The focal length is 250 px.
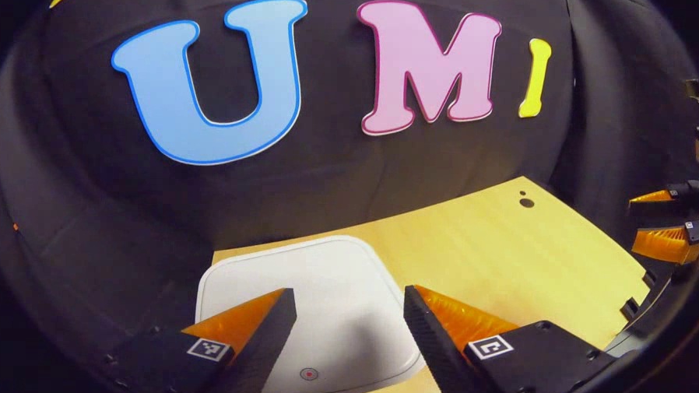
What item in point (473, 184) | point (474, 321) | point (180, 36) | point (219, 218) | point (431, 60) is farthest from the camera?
point (473, 184)

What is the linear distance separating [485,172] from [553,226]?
0.326 metres

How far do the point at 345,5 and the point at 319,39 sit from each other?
0.281ft

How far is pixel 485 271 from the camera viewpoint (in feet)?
1.721

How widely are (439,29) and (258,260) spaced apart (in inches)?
21.88

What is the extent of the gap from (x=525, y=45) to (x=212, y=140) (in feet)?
2.621

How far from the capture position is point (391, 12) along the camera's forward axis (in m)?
0.323

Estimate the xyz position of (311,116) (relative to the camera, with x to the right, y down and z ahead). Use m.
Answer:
(-0.069, -0.165, 0.428)

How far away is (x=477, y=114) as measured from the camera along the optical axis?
523 millimetres

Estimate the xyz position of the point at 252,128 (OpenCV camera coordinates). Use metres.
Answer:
(-0.172, -0.133, 0.400)

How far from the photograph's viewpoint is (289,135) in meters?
0.441

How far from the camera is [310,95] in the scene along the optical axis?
15.68 inches

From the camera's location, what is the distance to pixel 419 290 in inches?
5.61

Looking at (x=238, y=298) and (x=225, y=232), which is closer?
(x=238, y=298)

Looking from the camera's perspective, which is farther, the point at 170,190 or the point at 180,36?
the point at 170,190

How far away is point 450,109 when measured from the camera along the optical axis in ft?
1.621

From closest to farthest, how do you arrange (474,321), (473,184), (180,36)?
(474,321) < (180,36) < (473,184)

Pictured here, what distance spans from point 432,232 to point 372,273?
0.447 m

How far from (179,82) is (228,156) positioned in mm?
181

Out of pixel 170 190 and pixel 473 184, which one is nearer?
pixel 170 190

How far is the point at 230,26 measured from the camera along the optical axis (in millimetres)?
271

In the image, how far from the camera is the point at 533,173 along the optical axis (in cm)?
78.9

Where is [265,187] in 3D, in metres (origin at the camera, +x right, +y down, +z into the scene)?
(-0.179, -0.021, 0.507)
